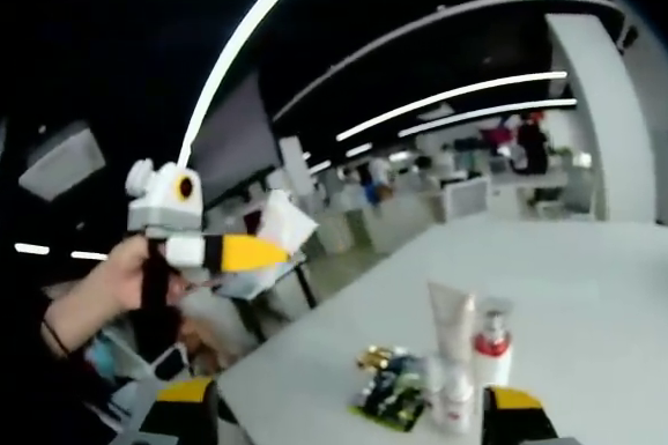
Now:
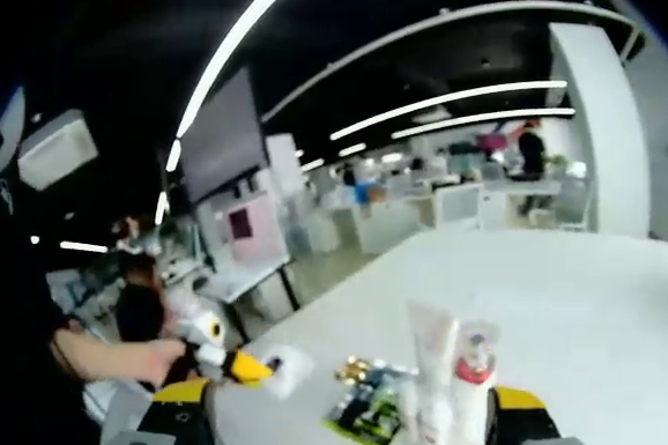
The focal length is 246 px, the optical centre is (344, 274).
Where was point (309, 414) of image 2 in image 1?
[332, 402]
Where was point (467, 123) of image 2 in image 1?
[471, 118]
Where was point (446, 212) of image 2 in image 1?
[456, 207]
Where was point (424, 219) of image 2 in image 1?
[435, 215]
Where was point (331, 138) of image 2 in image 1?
[337, 139]
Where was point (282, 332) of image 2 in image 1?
[300, 327]
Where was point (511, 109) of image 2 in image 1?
[514, 102]
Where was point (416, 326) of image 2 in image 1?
[435, 304]
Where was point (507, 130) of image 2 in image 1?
[512, 123]
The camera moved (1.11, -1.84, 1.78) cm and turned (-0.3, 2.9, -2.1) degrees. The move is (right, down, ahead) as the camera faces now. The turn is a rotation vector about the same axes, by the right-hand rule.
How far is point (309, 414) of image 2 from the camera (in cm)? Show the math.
Match in image 1: (332, 402)
Lens distortion: too large to triangulate
Estimated depth ≈ 35.2 cm
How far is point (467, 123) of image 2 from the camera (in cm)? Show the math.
Match in image 1: (471, 118)
Lens distortion: too large to triangulate
Estimated depth ≈ 349.1 cm
